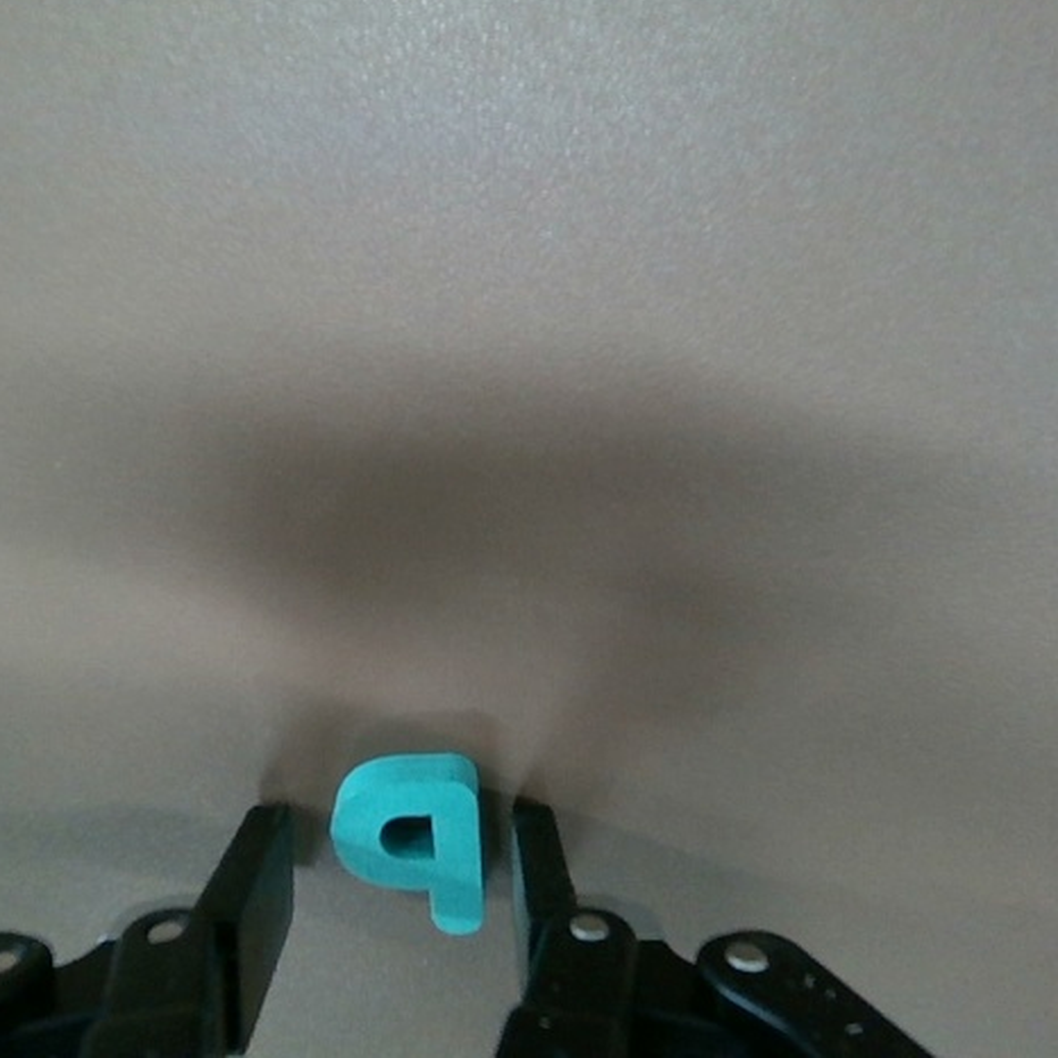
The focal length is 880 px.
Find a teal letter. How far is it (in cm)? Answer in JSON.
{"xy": [407, 809], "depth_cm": 14.7}
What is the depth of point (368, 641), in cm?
14.7
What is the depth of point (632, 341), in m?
0.132
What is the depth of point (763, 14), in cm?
11.9
